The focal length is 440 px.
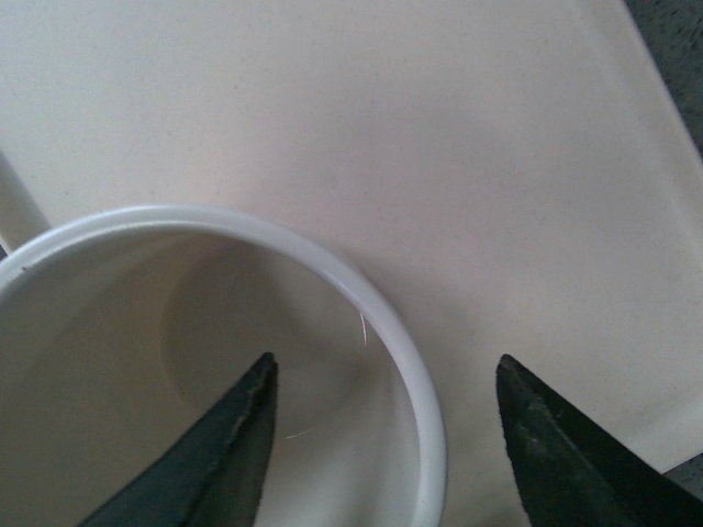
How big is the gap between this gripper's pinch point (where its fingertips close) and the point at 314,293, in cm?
6.4

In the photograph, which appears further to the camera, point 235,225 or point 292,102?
point 292,102

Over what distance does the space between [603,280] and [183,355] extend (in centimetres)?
15.8

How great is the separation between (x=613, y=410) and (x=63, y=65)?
0.776 ft

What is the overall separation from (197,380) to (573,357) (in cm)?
14.1

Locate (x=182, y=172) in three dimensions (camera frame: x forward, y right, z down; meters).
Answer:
(0.153, -0.059, -0.034)

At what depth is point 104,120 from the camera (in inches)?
5.91

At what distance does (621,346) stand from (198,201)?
16.6 cm

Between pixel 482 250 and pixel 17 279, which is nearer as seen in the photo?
pixel 17 279

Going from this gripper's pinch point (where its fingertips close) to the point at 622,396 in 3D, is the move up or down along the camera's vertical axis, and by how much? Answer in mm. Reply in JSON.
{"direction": "down", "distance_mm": 27}

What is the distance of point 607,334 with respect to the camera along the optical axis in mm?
165

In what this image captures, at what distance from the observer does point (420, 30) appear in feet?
0.495

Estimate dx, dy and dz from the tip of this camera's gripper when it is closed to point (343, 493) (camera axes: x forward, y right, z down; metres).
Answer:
(0.026, -0.010, 0.043)

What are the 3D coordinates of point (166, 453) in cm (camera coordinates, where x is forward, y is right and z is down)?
(6.7, -2.9, 2.9)

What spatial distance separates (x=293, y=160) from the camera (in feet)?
0.505

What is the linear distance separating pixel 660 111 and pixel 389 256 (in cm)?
10.8

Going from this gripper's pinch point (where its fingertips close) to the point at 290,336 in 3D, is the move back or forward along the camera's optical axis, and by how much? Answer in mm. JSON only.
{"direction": "forward", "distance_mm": 60}

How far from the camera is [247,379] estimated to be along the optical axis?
0.284ft

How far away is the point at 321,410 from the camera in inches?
6.44

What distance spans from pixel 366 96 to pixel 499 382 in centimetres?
10.5

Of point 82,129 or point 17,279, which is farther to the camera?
point 82,129

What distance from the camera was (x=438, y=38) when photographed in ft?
0.497

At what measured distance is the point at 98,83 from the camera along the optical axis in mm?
149

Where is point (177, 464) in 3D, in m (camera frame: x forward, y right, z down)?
(0.065, -0.026, 0.029)

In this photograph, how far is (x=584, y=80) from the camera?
0.155 meters
